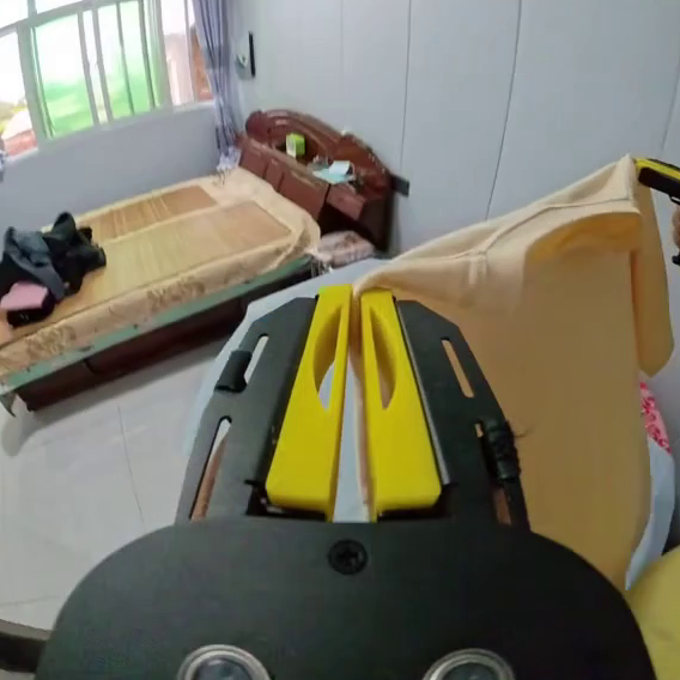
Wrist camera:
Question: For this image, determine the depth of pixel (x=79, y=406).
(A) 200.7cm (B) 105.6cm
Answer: A

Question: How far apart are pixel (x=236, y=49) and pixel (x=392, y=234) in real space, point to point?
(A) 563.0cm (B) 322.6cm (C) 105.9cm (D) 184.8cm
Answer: B

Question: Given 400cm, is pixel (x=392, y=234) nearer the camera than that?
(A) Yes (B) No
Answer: A

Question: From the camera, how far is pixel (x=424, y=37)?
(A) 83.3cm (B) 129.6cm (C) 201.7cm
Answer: B

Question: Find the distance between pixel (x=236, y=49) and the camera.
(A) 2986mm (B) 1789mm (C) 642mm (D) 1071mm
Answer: A

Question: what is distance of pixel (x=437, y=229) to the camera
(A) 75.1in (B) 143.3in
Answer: A

